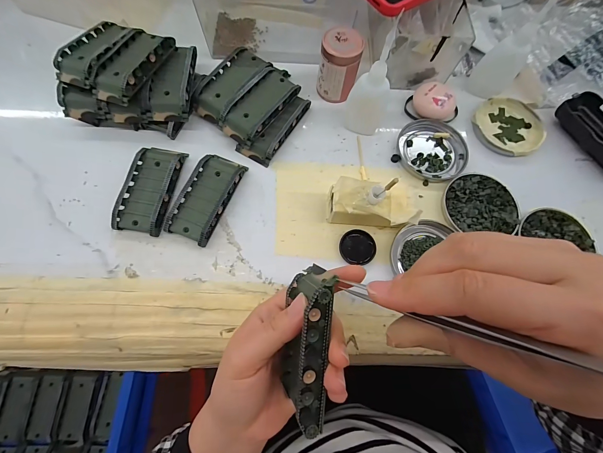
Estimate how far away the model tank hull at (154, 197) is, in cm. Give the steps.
Edges: (162, 149), (133, 231)
Real size ≈ 8.9 cm
Size in pixels = √((162 - 133)² + (231 - 149)²) = 87 px
Focal length ≈ 280 px
Distance from the camera = focal length × real size / size in pixels = 280 × 8.9 / 87 = 28.6 cm
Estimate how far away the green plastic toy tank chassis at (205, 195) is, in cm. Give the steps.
Edges: (225, 158), (183, 236)
Real size ≈ 9.0 cm
Size in pixels = √((225 - 183)² + (236 - 158)²) = 89 px
Distance from the camera = focal length × real size / size in pixels = 280 × 9.0 / 89 = 28.3 cm
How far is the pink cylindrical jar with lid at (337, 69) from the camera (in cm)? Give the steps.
Edges: (345, 27), (335, 103)
Real size ≈ 8.7 cm
Size in pixels = √((345 - 335)² + (103 - 27)²) = 77 px
Distance from the camera = focal length × real size / size in pixels = 280 × 8.7 / 77 = 31.6 cm
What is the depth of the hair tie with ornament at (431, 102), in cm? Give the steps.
Edges: (404, 108), (457, 108)
Real size ≈ 6.3 cm
Size in pixels = 457 - 404 = 53 px
Distance from the camera = focal length × real size / size in pixels = 280 × 6.3 / 53 = 33.3 cm
